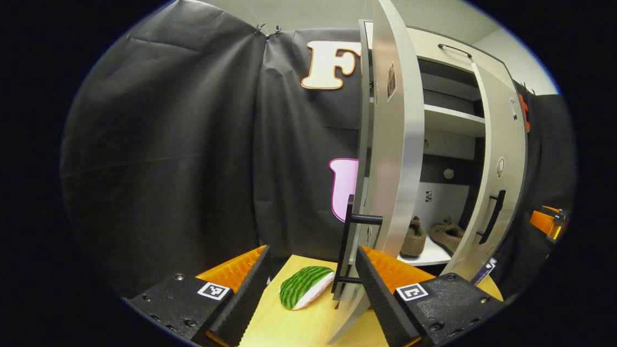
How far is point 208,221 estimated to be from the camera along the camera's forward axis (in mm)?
464

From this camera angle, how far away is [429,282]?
0.058 meters

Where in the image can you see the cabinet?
(447, 121)

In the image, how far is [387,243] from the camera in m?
0.117

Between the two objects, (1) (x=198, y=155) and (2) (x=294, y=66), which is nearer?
(1) (x=198, y=155)

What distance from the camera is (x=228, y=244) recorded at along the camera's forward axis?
0.542 metres

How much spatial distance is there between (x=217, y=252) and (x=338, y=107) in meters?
0.759

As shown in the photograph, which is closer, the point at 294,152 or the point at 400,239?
the point at 400,239

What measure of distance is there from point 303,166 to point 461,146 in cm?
67.6

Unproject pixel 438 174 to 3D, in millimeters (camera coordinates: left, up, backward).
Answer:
(-502, -3, -542)

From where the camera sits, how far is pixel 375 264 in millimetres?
103

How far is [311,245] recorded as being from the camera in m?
0.760

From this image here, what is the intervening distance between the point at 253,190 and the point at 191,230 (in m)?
0.337

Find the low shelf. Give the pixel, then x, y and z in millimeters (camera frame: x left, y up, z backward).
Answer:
(431, 254), at (-349, -268, -358)

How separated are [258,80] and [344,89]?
14.66 inches

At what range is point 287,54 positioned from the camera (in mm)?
642

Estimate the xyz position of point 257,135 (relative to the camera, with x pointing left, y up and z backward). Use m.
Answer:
(0.206, 0.175, -0.670)

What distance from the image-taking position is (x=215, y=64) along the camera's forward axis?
40.6cm

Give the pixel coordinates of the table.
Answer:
(289, 334)

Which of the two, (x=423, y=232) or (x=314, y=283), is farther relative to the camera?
(x=314, y=283)
